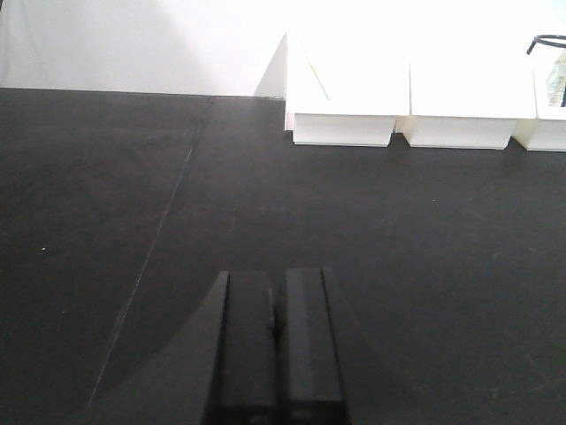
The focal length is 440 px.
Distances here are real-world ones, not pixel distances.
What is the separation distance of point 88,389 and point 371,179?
0.364 m

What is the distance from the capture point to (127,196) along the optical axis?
470mm

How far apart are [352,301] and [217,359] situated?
28.0cm

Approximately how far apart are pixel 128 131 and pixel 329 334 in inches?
23.09

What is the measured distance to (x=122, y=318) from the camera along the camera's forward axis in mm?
323

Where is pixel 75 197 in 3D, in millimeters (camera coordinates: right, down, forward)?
(-211, 3, 466)

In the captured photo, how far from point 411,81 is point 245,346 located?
54.0cm

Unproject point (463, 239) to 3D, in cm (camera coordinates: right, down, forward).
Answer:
(18.0, 4.3, 41.9)

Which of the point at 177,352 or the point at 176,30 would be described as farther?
the point at 176,30

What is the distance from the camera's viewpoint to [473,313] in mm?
336

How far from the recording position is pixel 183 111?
694mm

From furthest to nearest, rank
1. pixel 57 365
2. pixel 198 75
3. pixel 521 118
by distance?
1. pixel 198 75
2. pixel 521 118
3. pixel 57 365

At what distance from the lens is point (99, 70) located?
0.757 meters

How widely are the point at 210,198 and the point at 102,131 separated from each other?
0.247 metres

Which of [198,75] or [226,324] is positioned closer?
[226,324]

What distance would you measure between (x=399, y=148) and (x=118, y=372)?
0.450m

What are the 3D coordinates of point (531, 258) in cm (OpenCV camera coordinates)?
(23.2, 5.8, 39.8)

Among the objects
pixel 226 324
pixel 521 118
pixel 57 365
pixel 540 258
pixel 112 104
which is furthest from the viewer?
pixel 112 104

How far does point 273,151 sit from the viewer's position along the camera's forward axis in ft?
1.885

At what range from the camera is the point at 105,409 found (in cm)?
6.4

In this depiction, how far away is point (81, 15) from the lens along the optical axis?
0.712 m

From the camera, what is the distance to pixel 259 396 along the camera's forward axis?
0.074 metres

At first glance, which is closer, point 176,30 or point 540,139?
point 540,139
